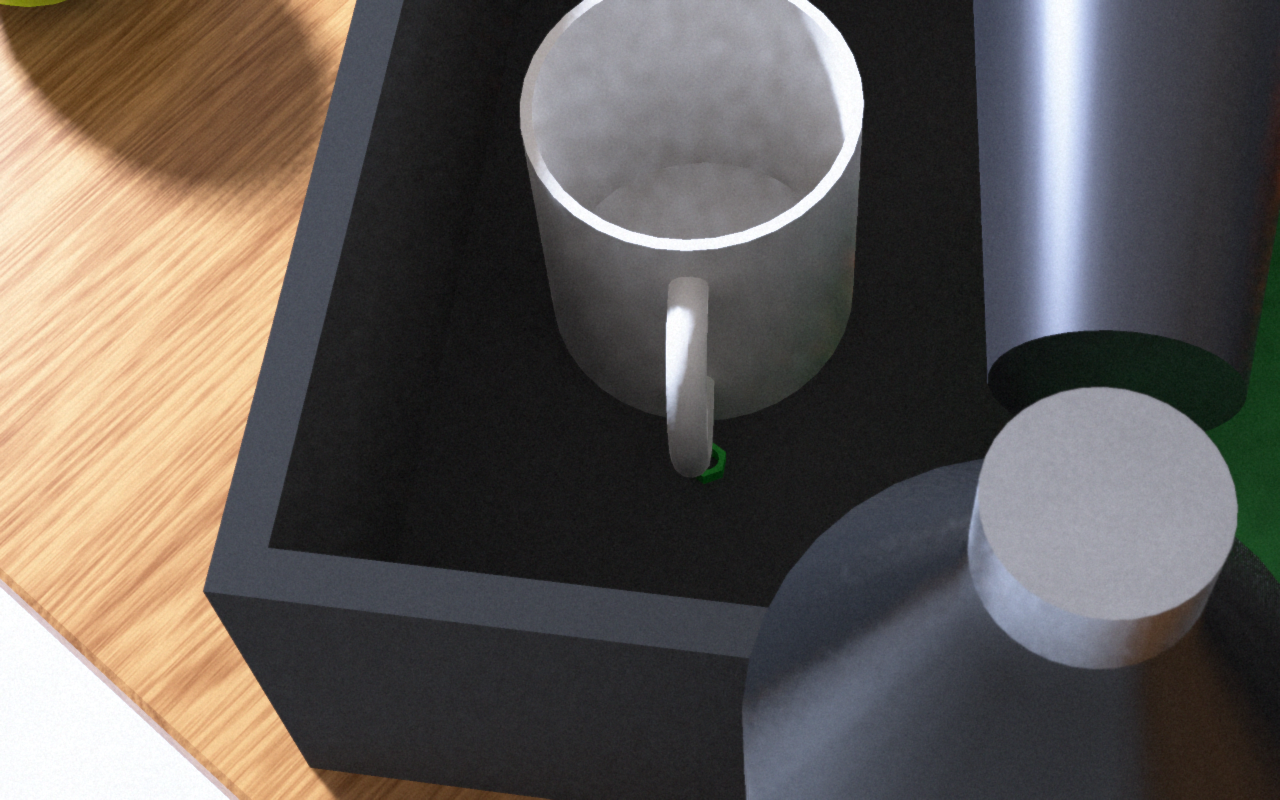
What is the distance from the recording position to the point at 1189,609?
256 millimetres

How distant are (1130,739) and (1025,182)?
258 millimetres

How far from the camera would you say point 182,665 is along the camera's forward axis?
1.934 ft

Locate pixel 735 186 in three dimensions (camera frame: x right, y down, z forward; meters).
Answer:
(0.028, -0.062, 0.641)

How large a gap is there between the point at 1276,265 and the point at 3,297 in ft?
1.19

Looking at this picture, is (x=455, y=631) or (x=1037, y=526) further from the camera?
(x=455, y=631)

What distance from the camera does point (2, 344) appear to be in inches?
25.15

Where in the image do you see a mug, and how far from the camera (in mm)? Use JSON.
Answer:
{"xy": [692, 166], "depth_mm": 645}

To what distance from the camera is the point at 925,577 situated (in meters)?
0.29

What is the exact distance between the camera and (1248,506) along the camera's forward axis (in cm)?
58.6

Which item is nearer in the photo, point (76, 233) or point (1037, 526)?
point (1037, 526)

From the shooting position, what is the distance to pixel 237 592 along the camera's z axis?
467 millimetres

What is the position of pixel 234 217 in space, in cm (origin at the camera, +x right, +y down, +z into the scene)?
(-12.0, -5.4, 65.5)

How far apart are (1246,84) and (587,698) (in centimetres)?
20.9

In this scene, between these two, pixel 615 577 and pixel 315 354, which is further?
pixel 615 577

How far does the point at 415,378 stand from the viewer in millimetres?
595

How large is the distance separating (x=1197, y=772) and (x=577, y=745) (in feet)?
0.84

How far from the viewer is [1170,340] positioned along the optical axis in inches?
19.32
